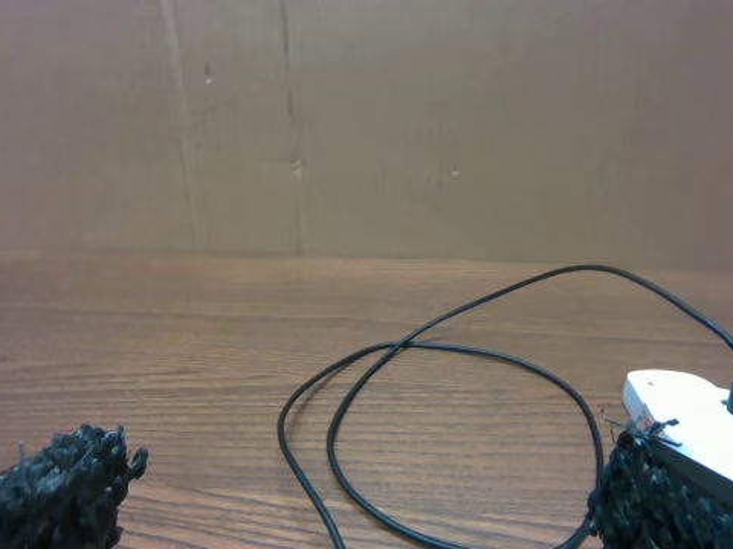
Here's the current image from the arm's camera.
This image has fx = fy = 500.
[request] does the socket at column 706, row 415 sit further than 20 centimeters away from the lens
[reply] yes
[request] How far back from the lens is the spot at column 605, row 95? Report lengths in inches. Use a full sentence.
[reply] The z-distance from the camera to the spot at column 605, row 95 is 21.1 inches.
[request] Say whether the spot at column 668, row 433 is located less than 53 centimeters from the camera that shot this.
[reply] yes
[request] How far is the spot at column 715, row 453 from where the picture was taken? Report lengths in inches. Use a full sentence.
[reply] Seen from the camera, the spot at column 715, row 453 lies at a depth of 10.3 inches.
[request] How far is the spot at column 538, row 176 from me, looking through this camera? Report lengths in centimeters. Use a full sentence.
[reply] The camera is separated from the spot at column 538, row 176 by 58.0 centimeters.
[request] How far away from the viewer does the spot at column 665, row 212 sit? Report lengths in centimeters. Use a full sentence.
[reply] From the lens, the spot at column 665, row 212 is about 57.7 centimeters away.
